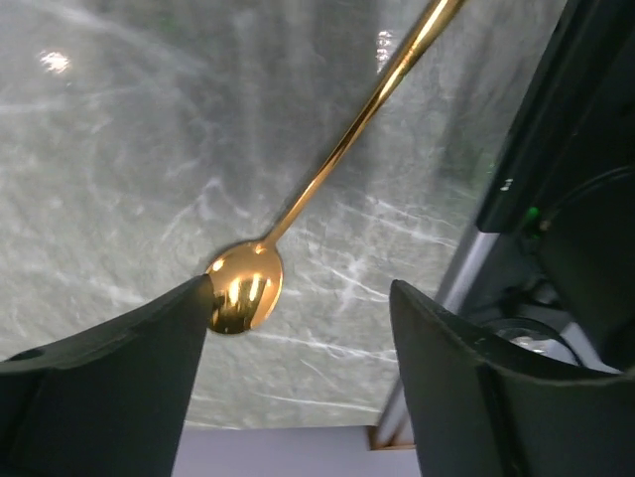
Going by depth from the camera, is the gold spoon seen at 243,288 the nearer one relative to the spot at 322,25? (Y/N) N
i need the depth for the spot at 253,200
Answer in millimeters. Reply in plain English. The range from the camera to the spot at 253,200 is 170 millimeters.
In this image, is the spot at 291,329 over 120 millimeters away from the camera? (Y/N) Y
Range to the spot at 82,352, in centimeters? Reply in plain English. Seen from the camera, the spot at 82,352 lies at a depth of 7.6 centimeters.
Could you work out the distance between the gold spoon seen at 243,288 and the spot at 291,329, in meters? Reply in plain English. Going straight from the gold spoon seen at 243,288 to the spot at 291,329 covers 0.061 meters.
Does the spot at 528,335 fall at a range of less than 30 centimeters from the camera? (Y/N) Y
